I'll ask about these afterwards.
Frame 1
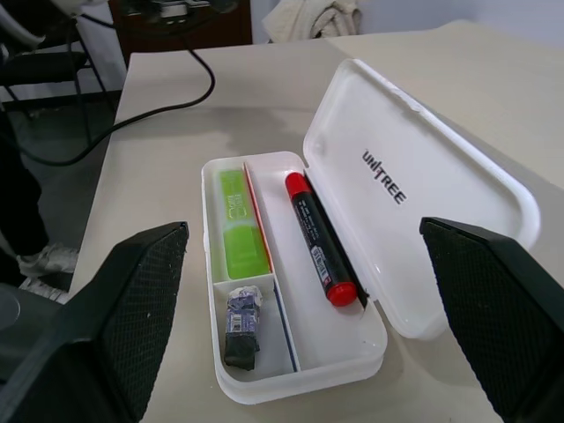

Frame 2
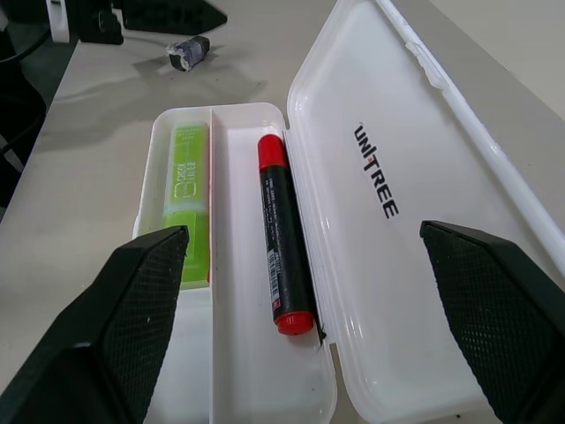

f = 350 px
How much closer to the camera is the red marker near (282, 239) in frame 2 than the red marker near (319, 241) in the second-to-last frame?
50 mm
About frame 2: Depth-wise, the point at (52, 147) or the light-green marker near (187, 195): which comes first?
the light-green marker near (187, 195)
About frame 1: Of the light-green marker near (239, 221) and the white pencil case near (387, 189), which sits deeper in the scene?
the light-green marker
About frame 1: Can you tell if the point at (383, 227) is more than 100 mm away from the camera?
yes
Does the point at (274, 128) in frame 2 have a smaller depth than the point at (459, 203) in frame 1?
no
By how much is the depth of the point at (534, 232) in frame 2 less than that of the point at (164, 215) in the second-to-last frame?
201 mm
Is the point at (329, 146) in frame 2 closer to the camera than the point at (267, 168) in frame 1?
yes
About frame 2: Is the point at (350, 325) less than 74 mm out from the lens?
no
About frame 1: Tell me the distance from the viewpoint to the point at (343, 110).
262 mm
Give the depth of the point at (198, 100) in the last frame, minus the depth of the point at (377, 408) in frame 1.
113 mm
